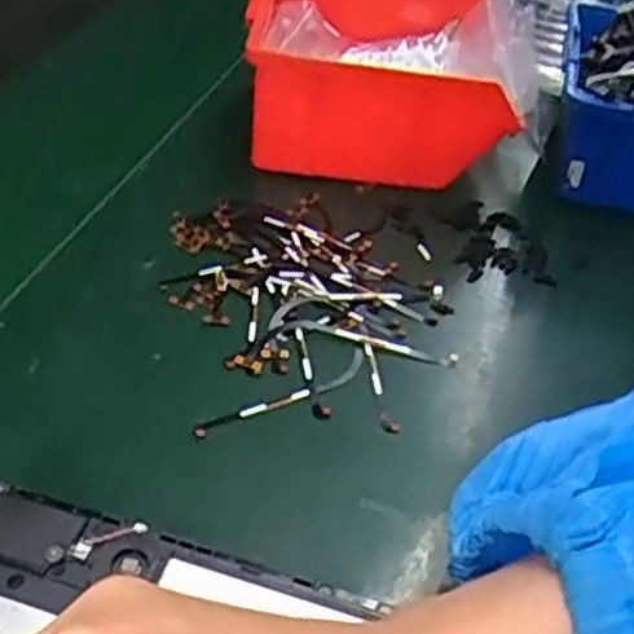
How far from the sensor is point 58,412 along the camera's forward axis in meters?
0.321

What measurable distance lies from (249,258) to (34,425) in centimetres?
12.9

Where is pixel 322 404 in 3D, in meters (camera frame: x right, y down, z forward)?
(0.002, 0.034, 0.340)

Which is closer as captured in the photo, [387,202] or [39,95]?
[387,202]

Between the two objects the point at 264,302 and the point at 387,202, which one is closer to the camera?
the point at 264,302

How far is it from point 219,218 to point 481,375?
0.147 m

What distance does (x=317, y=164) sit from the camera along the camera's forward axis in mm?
440

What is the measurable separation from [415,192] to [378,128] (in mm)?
39

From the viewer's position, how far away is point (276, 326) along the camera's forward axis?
367 millimetres

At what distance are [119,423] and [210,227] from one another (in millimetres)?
124

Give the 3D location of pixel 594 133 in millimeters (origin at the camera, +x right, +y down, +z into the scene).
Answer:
(130, -85, 417)

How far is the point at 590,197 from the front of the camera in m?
0.441

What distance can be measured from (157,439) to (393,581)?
0.332ft

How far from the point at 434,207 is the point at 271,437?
0.164 meters

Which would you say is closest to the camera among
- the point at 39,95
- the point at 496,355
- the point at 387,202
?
the point at 496,355

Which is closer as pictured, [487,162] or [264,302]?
[264,302]

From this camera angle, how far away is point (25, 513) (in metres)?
0.258

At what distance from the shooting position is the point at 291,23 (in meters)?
0.462

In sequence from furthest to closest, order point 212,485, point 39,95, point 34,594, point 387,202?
point 39,95, point 387,202, point 212,485, point 34,594

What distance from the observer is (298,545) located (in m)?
0.290

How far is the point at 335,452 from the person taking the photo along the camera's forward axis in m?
0.324

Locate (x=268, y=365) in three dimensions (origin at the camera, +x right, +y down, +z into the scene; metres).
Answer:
(-0.020, 0.020, 0.354)

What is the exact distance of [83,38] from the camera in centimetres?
94.5
